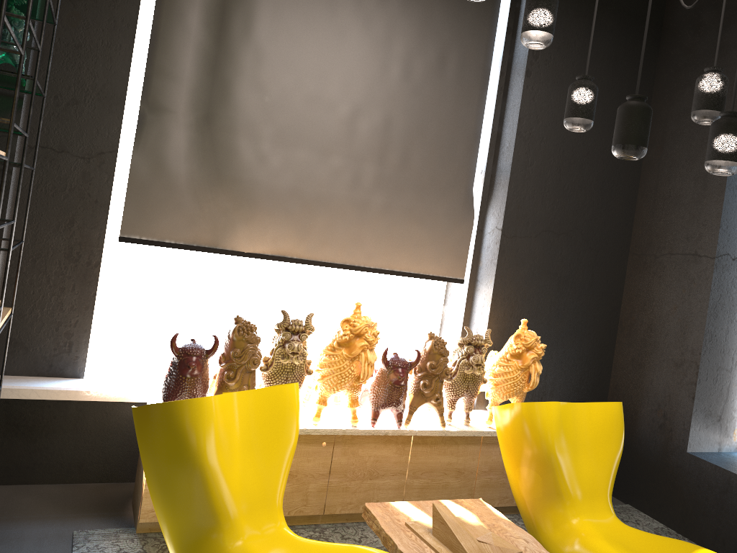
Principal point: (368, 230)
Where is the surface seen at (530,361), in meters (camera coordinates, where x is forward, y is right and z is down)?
(3.62, 0.92, 0.74)

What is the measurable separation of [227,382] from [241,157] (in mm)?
1275

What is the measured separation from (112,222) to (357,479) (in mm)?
1970

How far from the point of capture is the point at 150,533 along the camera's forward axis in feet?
9.75

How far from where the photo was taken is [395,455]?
3.43 metres

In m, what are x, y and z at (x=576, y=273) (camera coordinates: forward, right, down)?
(4.37, 1.43, 0.30)

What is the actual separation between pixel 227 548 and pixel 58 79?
239 centimetres

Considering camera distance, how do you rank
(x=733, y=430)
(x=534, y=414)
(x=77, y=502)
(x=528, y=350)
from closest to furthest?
1. (x=534, y=414)
2. (x=77, y=502)
3. (x=528, y=350)
4. (x=733, y=430)

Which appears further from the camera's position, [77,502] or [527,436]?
[77,502]

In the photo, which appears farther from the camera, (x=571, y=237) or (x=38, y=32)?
(x=571, y=237)

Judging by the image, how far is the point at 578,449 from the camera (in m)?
3.06

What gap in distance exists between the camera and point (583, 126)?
31.2 metres

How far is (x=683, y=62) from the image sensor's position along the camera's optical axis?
434 cm

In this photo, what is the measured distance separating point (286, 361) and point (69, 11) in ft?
6.85

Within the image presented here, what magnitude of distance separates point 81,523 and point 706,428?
3.59 metres

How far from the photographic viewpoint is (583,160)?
4.33 m

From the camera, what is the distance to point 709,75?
2.63 meters

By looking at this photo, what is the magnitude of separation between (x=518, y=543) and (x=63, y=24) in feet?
10.8

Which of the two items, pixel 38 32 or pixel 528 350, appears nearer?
pixel 38 32

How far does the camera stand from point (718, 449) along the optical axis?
4.03m

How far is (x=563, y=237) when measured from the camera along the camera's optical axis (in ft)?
14.1

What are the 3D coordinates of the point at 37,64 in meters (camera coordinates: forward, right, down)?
(2.47, -1.28, -0.64)

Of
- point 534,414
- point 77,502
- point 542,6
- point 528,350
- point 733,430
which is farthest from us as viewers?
point 733,430
